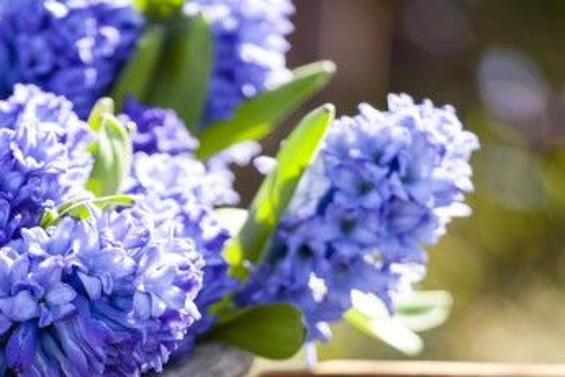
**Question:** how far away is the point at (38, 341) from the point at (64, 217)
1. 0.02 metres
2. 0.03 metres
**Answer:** 2

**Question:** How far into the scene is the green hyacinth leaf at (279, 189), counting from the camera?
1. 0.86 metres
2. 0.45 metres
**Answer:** 1

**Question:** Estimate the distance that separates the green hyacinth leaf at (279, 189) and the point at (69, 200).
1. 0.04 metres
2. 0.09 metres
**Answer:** 2

